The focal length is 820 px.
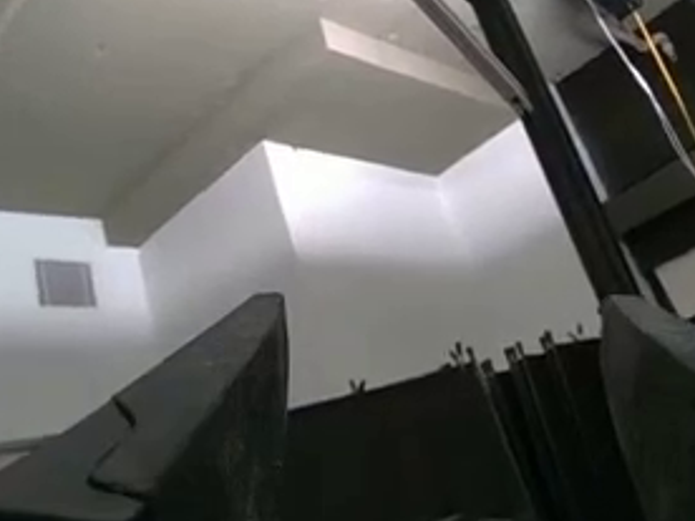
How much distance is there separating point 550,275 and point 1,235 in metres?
2.46

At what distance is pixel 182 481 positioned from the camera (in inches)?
2.65

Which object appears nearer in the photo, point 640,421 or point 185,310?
point 640,421

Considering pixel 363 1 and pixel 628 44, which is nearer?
pixel 363 1

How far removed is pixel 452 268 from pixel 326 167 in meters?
0.78

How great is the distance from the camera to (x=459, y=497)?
234.0cm

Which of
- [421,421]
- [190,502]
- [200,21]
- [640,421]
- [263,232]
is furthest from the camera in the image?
[263,232]

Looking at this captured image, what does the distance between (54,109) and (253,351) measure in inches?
133.52

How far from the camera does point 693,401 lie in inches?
3.20

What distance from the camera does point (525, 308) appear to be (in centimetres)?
366.0

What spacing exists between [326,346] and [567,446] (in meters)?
1.04

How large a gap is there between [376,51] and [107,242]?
165.9 centimetres

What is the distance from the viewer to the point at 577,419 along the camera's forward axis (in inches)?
103.87

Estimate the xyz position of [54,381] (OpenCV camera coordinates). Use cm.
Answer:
(-123.7, 50.4, 356.9)

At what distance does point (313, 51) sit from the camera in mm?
3225

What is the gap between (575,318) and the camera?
11.386 ft

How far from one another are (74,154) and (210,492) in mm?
3685

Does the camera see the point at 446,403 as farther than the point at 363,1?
No

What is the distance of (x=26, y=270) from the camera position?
12.216 feet

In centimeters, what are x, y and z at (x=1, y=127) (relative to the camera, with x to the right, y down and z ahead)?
(-136.0, -52.9, 323.4)

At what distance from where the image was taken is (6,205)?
373.8 centimetres

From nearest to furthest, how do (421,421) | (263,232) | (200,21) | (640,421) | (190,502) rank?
(190,502), (640,421), (421,421), (200,21), (263,232)

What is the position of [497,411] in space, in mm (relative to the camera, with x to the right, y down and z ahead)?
(457, 453, 2514)
